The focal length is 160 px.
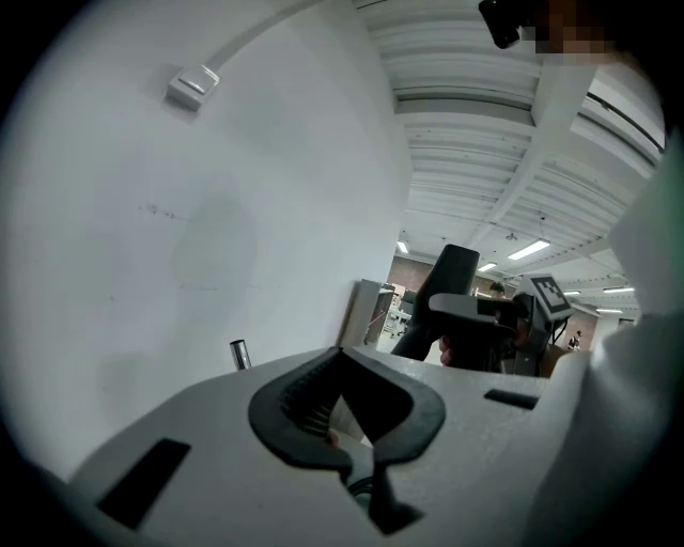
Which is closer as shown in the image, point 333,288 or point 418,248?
point 333,288

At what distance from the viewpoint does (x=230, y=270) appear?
0.38m

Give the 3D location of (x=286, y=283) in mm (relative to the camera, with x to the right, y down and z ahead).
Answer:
(-198, 44, 568)

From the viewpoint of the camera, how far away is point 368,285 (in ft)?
3.35

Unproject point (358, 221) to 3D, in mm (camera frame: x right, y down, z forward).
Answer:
(99, -291, 911)

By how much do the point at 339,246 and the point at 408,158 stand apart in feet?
5.35

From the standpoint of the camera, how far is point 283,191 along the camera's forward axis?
1.485ft

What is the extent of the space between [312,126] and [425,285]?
618 mm

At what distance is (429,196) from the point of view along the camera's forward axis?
7.807ft

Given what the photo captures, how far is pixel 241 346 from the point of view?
0.26 metres

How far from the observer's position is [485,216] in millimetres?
2197

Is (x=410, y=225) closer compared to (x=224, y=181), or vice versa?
(x=224, y=181)

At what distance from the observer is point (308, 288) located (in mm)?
681

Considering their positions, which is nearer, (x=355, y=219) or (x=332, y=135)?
(x=332, y=135)

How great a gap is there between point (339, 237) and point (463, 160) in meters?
1.89

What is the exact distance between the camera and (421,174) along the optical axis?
193.1 cm

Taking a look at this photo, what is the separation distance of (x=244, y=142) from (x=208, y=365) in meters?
0.62
